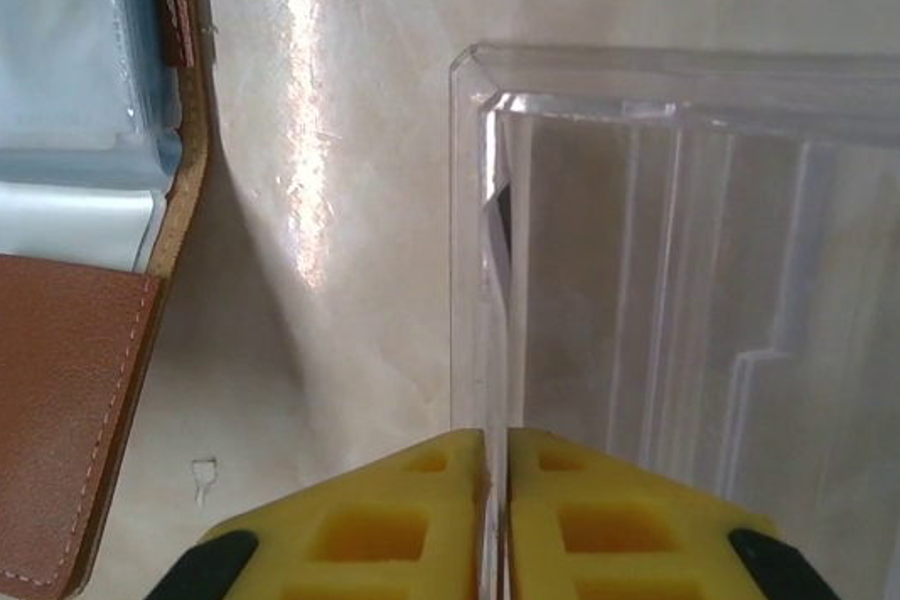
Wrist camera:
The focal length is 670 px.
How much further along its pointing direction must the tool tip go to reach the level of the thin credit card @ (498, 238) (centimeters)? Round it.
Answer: 4
